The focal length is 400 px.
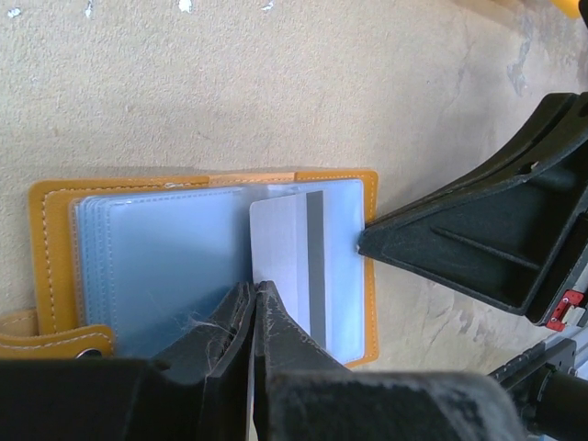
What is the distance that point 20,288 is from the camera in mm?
115

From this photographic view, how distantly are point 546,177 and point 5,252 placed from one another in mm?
203

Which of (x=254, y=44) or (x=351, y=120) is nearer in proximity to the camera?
(x=254, y=44)

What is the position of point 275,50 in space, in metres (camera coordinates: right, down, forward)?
(-0.008, -0.070, 0.163)

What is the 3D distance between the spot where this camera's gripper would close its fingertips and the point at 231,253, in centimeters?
1.7

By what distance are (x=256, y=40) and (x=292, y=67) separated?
0.79 inches

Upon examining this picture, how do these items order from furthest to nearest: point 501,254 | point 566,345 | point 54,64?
point 566,345 > point 501,254 > point 54,64

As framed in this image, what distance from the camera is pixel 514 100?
30.9 centimetres

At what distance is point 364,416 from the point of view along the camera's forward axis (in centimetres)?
3.1

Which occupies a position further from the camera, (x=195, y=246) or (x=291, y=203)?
(x=291, y=203)

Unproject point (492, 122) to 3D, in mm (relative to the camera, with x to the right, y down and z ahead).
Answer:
(143, -71, 291)

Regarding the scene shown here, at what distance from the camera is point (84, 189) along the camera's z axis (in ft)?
0.398

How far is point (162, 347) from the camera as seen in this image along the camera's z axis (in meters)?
0.137

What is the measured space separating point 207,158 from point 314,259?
6.7 cm

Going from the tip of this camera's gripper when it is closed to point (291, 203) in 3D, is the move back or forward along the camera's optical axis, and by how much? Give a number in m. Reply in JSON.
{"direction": "forward", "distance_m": 0.020}

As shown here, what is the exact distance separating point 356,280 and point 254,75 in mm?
109

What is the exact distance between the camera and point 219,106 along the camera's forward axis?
150mm

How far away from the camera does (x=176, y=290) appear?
0.452 feet

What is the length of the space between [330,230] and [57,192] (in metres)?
0.113

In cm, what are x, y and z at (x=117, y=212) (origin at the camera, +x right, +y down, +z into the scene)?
(-5.6, -0.2, 12.2)

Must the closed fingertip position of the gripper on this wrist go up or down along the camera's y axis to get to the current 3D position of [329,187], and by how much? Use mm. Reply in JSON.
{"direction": "up", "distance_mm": 41}

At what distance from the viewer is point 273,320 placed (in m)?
0.100

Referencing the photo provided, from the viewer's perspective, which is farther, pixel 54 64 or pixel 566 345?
pixel 566 345

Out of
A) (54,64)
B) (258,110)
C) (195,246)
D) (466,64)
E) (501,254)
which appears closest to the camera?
(54,64)

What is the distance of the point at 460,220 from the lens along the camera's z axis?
0.611 feet

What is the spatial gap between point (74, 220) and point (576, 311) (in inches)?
7.81

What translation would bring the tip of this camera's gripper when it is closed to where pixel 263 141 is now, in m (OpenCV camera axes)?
(0.001, -0.060, 0.017)
